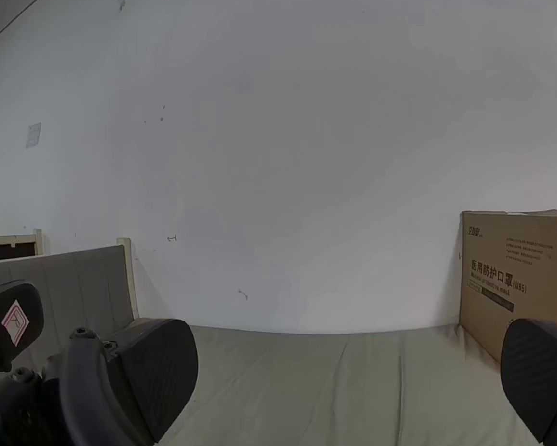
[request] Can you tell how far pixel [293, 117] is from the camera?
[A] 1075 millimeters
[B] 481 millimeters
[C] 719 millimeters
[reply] A
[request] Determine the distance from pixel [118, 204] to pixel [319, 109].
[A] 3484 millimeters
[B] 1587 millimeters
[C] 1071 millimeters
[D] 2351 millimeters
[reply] C
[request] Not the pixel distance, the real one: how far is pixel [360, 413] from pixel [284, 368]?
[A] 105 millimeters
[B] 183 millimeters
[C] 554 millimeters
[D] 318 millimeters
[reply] D
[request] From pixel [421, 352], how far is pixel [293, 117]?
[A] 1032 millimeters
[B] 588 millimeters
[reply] A
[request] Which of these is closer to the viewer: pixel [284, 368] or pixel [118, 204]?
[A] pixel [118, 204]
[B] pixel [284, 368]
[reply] B
